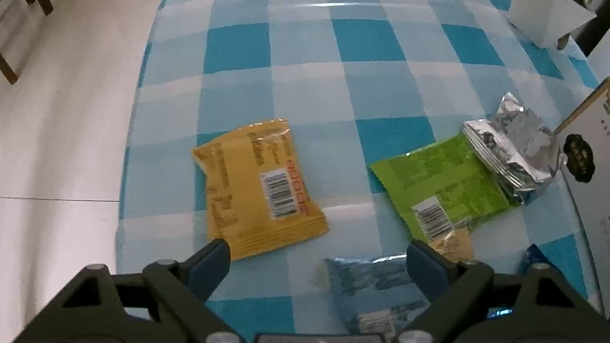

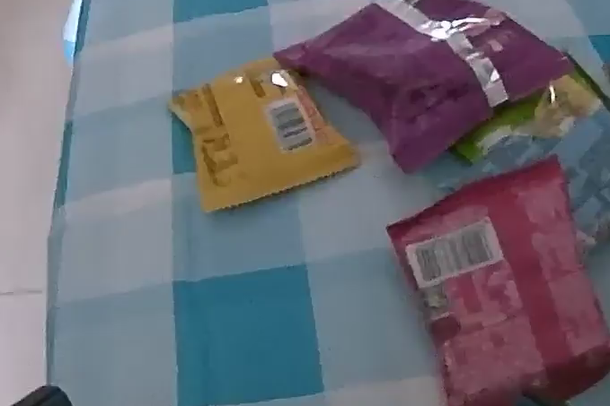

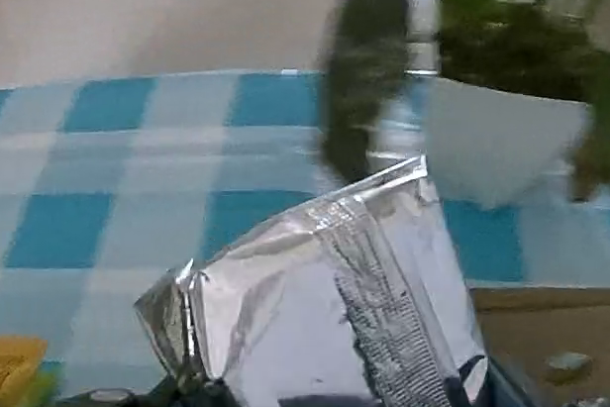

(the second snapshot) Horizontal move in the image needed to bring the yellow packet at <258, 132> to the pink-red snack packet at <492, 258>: right.
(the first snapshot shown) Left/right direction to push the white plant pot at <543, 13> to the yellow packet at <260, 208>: left.
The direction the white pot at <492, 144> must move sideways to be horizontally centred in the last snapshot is left.
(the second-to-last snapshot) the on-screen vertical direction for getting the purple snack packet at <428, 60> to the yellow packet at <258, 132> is down
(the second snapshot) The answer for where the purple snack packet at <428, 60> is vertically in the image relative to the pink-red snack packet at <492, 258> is up.
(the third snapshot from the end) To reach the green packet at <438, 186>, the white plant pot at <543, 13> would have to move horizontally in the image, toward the left.
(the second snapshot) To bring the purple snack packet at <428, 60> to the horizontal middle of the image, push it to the left.
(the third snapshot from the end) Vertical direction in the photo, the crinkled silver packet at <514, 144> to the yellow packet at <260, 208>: down.
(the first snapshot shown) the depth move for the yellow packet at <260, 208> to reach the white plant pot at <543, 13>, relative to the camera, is farther
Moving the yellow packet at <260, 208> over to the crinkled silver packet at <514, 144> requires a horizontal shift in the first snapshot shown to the right.
